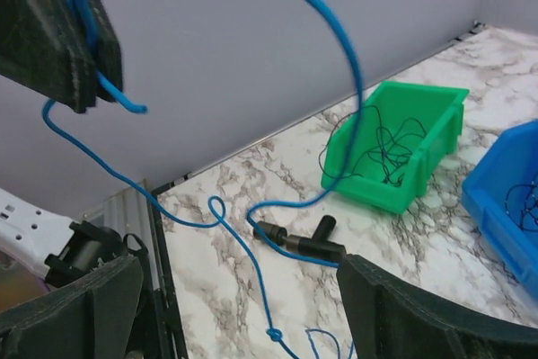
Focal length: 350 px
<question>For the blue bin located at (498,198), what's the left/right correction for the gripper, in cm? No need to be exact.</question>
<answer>right 27 centimeters</answer>
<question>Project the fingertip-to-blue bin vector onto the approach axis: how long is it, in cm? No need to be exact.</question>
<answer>18 centimeters</answer>
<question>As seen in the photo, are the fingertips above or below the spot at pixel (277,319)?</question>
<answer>above</answer>
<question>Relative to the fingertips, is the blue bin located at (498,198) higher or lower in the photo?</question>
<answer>higher</answer>
